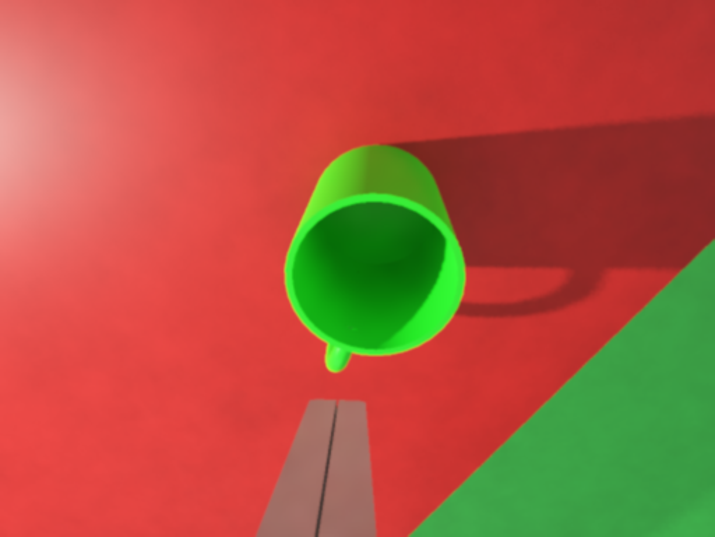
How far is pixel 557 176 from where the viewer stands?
11.19 inches

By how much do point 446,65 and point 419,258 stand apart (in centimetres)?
10.7

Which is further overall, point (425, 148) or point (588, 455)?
point (588, 455)

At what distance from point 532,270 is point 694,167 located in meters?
0.105

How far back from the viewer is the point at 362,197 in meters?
0.193

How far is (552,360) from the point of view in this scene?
0.339m

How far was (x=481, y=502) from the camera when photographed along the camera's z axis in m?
1.377

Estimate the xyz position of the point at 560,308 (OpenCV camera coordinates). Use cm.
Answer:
(13.4, 2.6, 32.1)

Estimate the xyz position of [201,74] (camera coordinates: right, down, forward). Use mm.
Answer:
(-86, -107, 269)

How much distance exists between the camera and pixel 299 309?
0.217 m

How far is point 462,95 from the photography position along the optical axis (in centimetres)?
26.8

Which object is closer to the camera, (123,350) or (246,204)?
(246,204)

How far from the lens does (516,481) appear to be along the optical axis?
133.6cm

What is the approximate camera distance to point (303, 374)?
0.353 m

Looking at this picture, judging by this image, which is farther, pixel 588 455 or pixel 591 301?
pixel 588 455

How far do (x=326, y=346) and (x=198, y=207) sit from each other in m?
0.126

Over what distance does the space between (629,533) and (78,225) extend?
1.655 m
